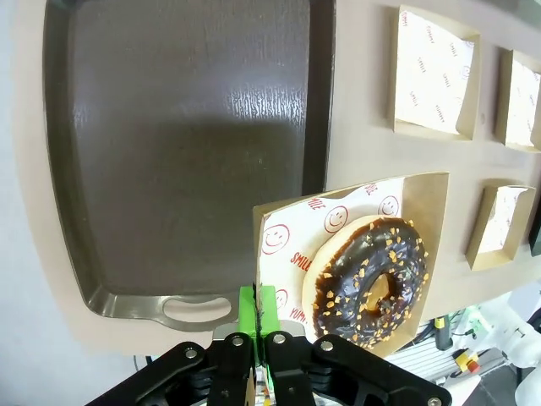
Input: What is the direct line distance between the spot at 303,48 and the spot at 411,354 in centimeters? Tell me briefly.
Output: 83.7 cm or so.
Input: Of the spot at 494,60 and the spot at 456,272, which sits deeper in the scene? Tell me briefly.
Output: The spot at 456,272.
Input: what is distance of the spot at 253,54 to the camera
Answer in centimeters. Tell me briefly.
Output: That's 27.8 cm.
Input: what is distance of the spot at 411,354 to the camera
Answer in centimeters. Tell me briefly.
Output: Maybe 74.6 cm.
